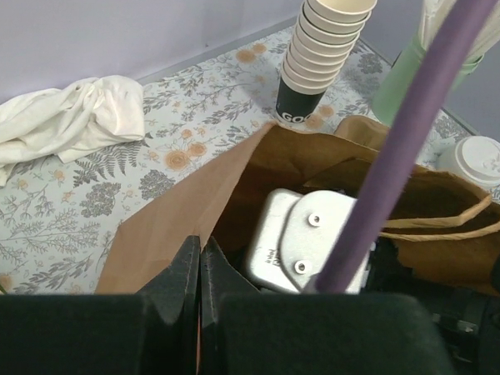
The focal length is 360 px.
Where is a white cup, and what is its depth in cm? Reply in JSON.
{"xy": [344, 7], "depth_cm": 45.3}
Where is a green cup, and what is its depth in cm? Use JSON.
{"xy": [391, 92], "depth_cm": 63.2}
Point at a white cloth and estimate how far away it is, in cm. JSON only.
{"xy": [64, 122], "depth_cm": 56.6}
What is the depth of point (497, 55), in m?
0.640
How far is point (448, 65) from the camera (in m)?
0.070
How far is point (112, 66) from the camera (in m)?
0.643
